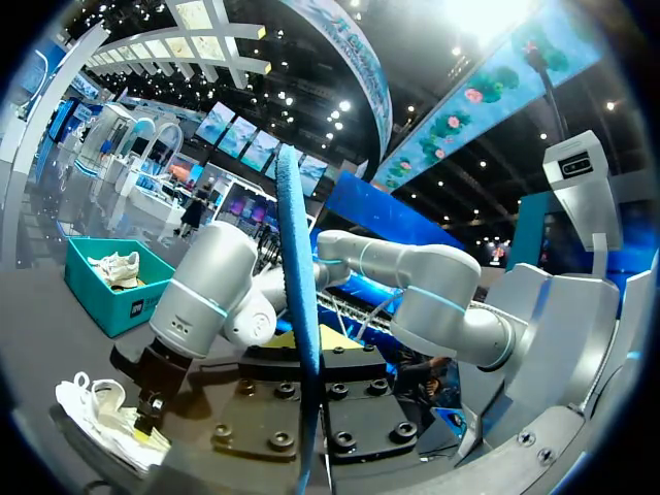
The point at (431, 166): more than 10 m from the lens or not? Return JSON.
Answer: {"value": false}
I'd like to know the distance between the point at (138, 206) and the point at (393, 173). Give it in metres. Return JSON.
Answer: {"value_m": 6.34}
I'm checking: the point at (446, 109) further than 6.7 m from the camera? Return JSON.
Answer: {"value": false}
At what distance from the camera does the point at (138, 206) appear, in metres? Return JSON.
Answer: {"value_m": 3.50}
How distant is the point at (415, 124) from the point at (330, 174), in metres? Return JSON.
Answer: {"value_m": 2.97}
Quick one: depth of the point at (305, 64), in metres? Return JSON.
Answer: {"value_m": 3.21}
Guess how far the point at (330, 174) is from the lens. Give it in metres. Return JSON.
Answer: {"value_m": 6.16}
Let me know the depth of the point at (415, 124). Give it in metres. Return JSON.
Answer: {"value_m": 3.80}
